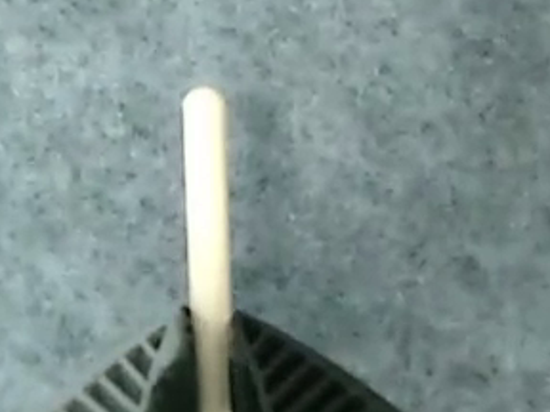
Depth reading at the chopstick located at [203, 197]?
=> 5.0 inches
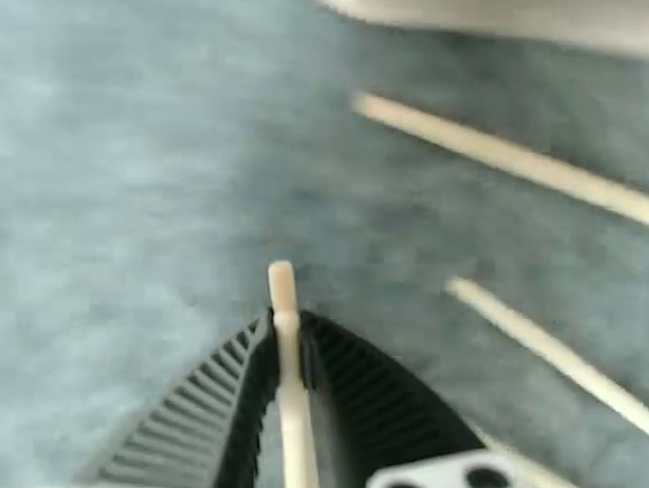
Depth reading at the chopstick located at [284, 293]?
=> 5.0 inches
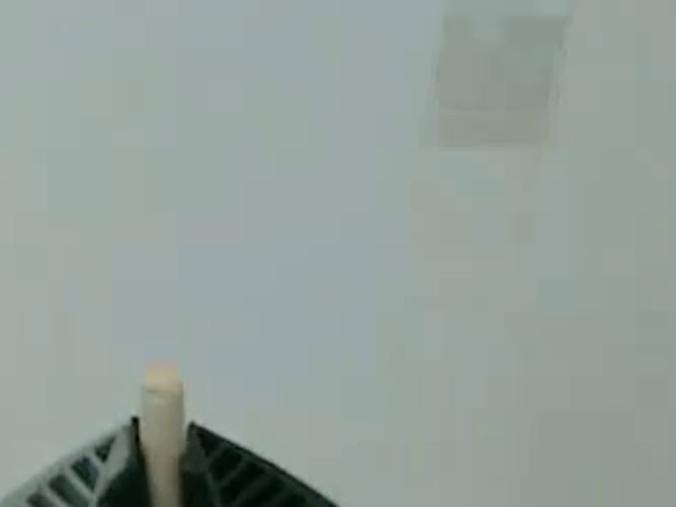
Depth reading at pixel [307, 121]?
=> 15.4 inches
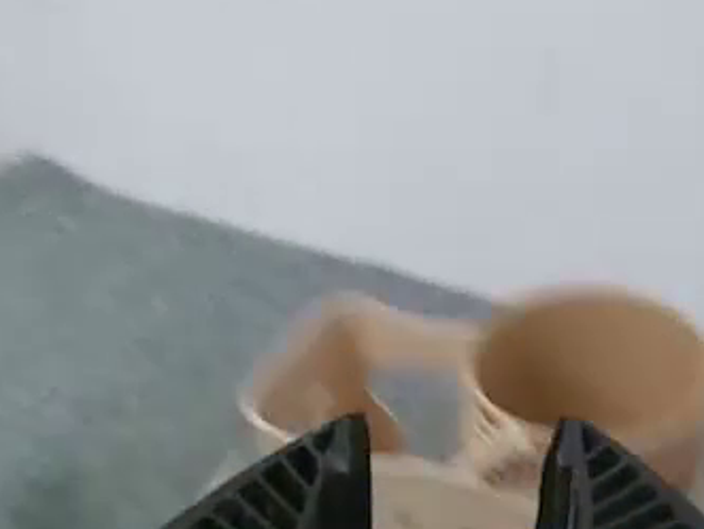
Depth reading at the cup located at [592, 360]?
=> 13.8 inches
